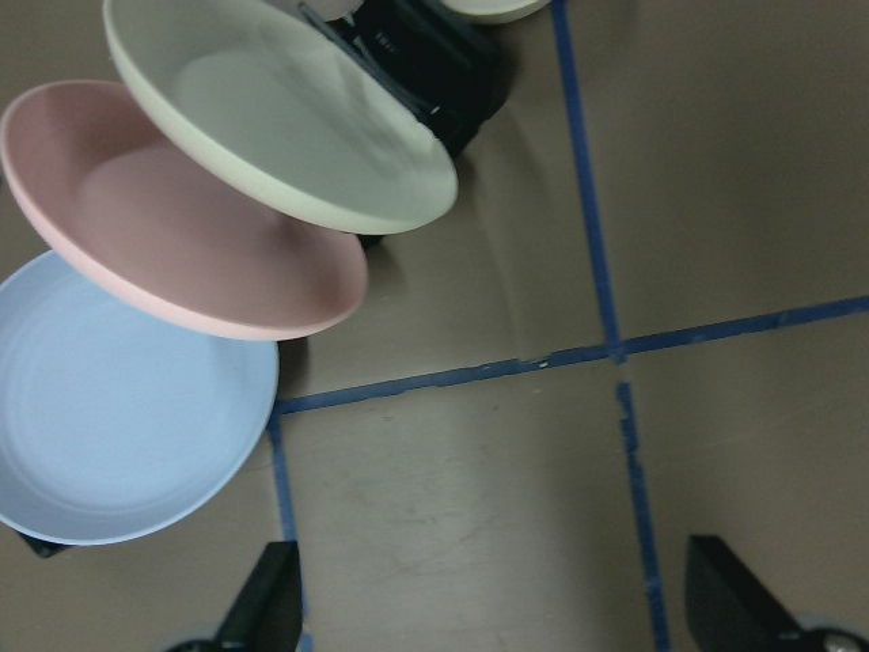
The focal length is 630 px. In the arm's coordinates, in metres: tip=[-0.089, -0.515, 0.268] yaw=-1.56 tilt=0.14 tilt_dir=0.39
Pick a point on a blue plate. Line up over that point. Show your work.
Blue plate: pixel (114, 408)
Going straight down, the gripper lands at: (478, 421)
Gap right in the picture ≈ -0.251 m
Gap up in the picture ≈ 0.013 m
Picture right, in the arm's axes = (cos(yaw), sin(yaw)) = (cos(-1.56), sin(-1.56)) = (0.011, -1.000)
Picture up, in the arm's axes = (-sin(yaw), cos(yaw)) = (1.000, 0.011)
Move = gap right × picture right + gap up × picture up = -0.251 × (0.011, -1.000) + 0.013 × (1.000, 0.011) = (0.010, 0.251) m
Goal = tip + move = (-0.089, -0.515) + (0.010, 0.251) = (-0.079, -0.264) m
Length of the move = √(0.010² + 0.251²) = 0.251 m
Lined up already (within 0.02 m)? 0.251 ≥ 0.02, so no
